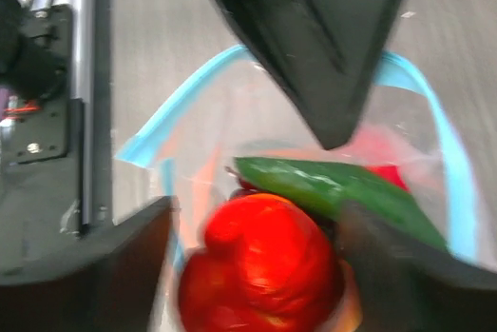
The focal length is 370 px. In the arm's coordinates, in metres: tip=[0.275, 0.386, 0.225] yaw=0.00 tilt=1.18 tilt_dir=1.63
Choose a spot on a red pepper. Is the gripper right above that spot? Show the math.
Red pepper: at (261, 289)
Spot straight below the gripper: (254, 209)
Error right in the image ≈ 0.006 m
Error up in the image ≈ -0.030 m
Image right, in the arm's axes = (cos(yaw), sin(yaw)) = (cos(0.00), sin(0.00)) = (1.000, 0.000)
Image up, in the arm's axes = (-sin(yaw), cos(yaw)) = (0.000, 1.000)
Move = error right × image right + error up × image up = 0.006 × (1.000, 0.000) + (-0.030) × (0.000, 1.000) = (0.006, -0.030) m
Goal = tip + move = (0.275, 0.386) + (0.006, -0.030) = (0.281, 0.356) m
Distance to move = √(0.006² + (-0.030)²) = 0.031 m
Lined up (within 0.02 m)? 0.031 ≥ 0.02, so no
